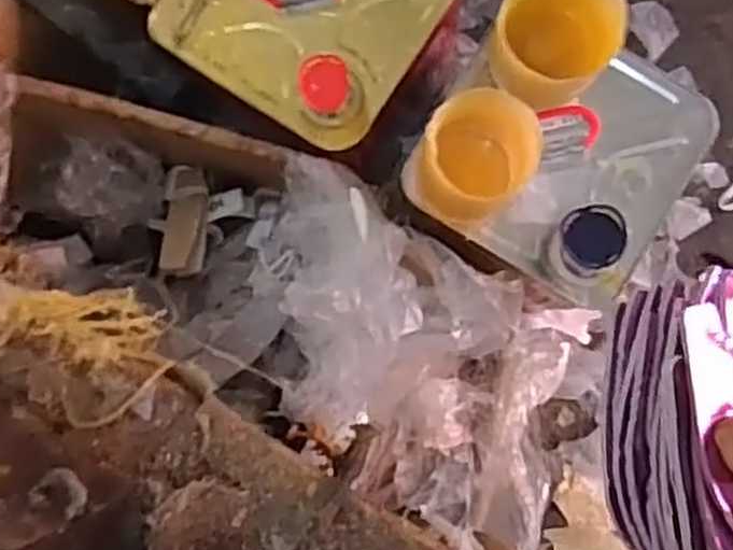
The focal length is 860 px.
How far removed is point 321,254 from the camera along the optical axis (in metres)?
0.82

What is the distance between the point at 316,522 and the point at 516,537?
1.261ft

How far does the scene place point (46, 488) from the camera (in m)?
0.37

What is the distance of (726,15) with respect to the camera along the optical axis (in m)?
1.16

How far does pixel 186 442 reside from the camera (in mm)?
477

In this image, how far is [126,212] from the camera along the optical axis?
98.3 centimetres

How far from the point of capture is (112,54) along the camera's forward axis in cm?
115.7

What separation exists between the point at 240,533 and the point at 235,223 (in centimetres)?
57.0

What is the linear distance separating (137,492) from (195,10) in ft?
1.73

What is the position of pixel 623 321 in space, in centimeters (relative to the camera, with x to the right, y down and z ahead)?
(9.9, 1.8, 32.3)

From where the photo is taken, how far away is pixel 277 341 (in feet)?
2.90

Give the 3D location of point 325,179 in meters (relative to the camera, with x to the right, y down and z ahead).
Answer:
(-0.037, -0.093, 0.828)

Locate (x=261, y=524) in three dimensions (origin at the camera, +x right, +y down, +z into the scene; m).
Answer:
(-0.055, 0.134, 0.473)

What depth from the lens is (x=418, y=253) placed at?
821 mm

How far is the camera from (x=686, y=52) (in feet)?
3.88

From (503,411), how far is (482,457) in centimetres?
4.8
